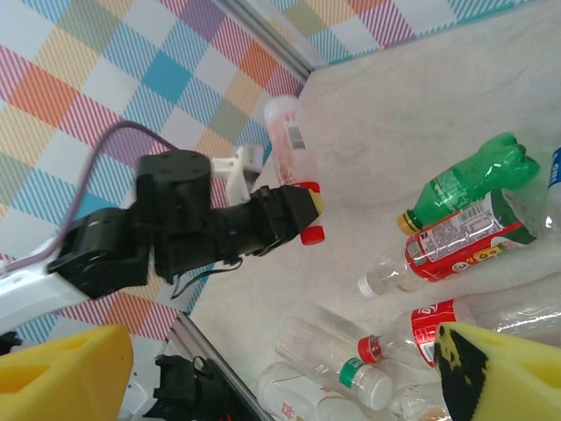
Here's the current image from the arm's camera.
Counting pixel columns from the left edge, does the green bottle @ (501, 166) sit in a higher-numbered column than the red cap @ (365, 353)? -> yes
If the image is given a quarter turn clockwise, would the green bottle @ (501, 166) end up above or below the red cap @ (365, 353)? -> below
